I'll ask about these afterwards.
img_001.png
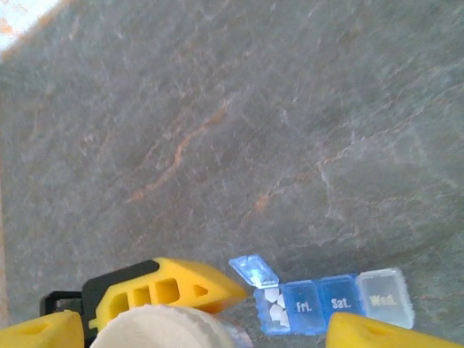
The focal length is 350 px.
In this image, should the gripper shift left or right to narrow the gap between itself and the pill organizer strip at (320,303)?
right
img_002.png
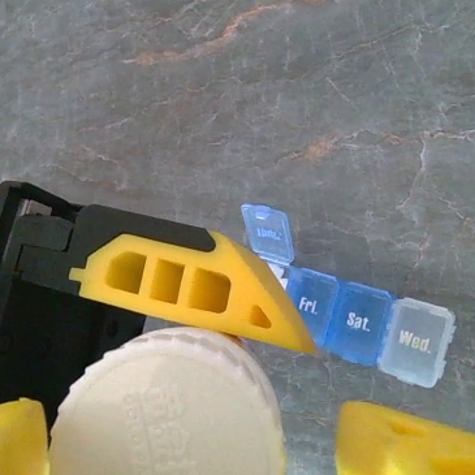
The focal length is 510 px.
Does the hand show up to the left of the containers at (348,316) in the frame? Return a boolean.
True
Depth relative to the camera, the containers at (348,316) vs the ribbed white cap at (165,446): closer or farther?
farther
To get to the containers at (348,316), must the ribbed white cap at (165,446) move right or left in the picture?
right
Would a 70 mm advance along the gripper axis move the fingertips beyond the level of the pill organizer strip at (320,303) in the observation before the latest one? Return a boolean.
False
